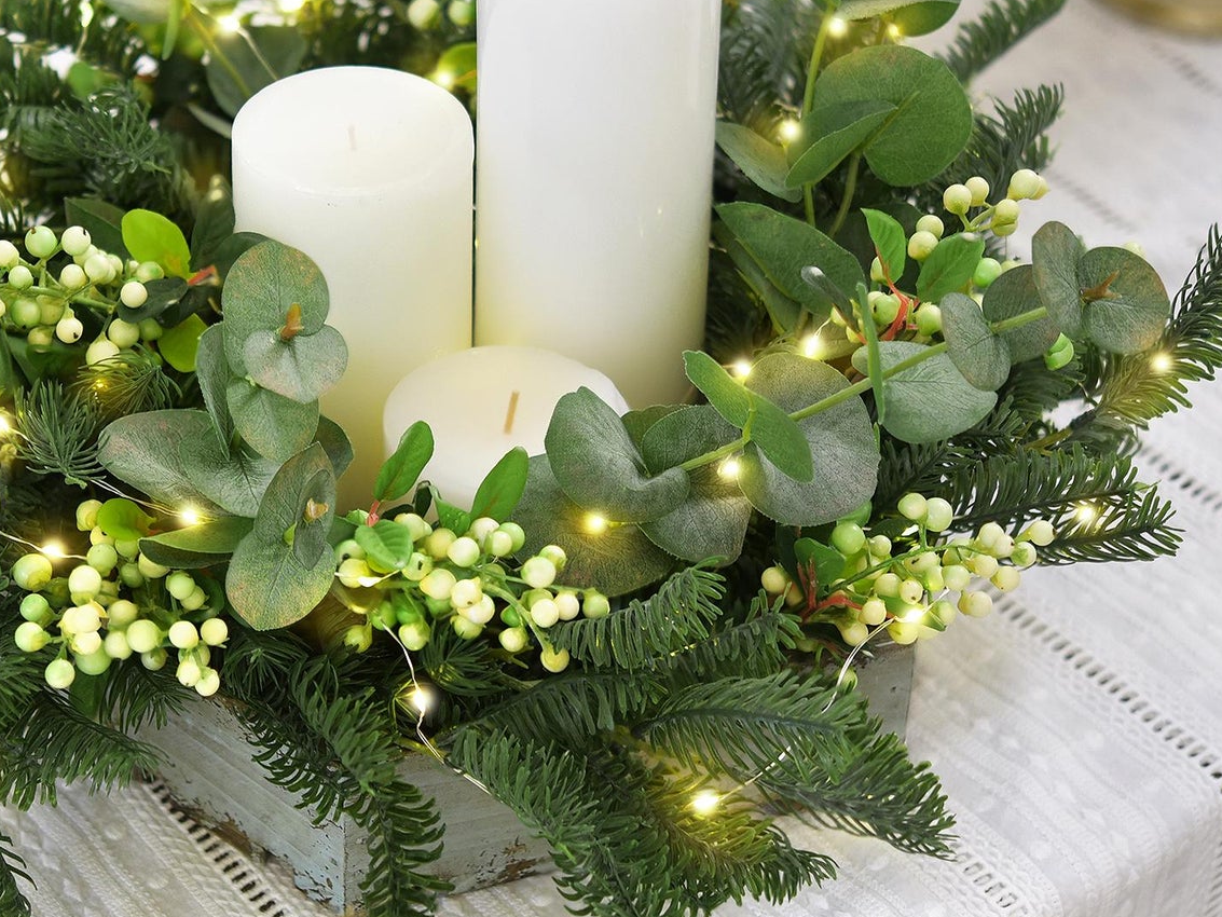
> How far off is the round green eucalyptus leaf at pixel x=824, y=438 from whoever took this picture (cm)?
About 89.0 cm.
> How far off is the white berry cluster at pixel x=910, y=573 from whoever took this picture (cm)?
About 90.4 cm.
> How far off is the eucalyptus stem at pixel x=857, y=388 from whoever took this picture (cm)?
About 87.7 cm.
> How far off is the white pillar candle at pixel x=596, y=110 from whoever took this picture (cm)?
About 94.5 cm.
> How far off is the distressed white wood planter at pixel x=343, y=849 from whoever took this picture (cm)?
About 94.8 cm.
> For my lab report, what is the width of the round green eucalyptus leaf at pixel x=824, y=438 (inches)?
About 1.9 in.
